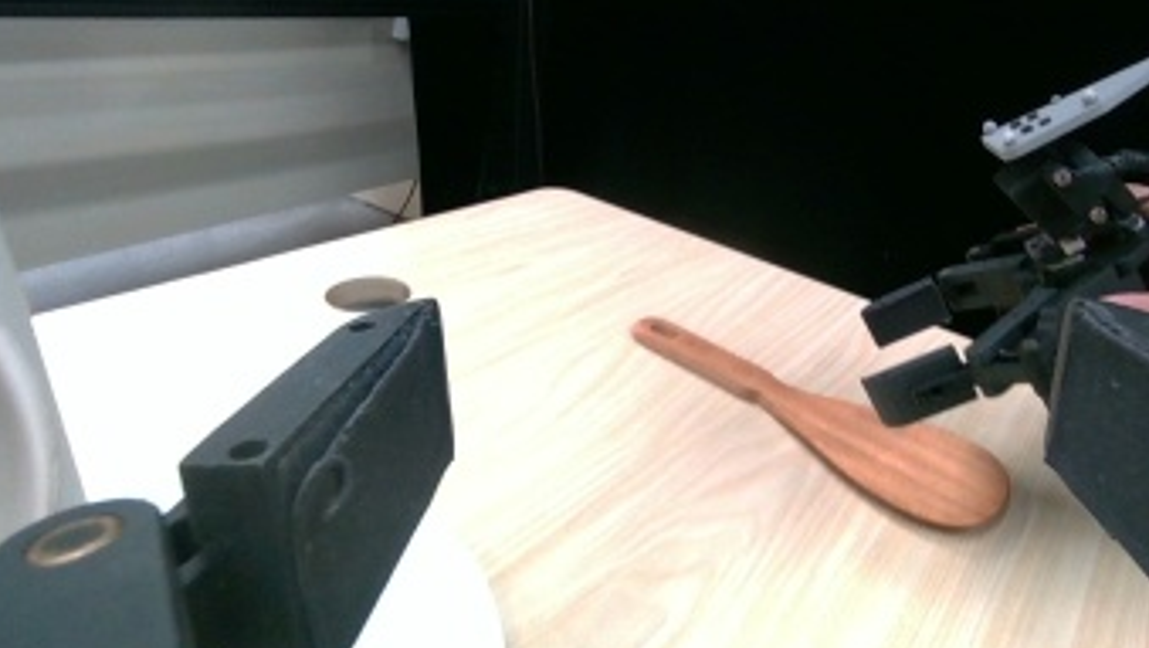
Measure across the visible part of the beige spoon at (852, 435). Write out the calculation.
Physical size ≈ 21.6 cm
Opposite edges: (635, 326), (1002, 510)
Size in the image = √((1002 - 635)² + (510 - 326)²) = 411 px
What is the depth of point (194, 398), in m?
0.34
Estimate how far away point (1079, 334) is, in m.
0.09
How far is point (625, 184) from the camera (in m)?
1.51
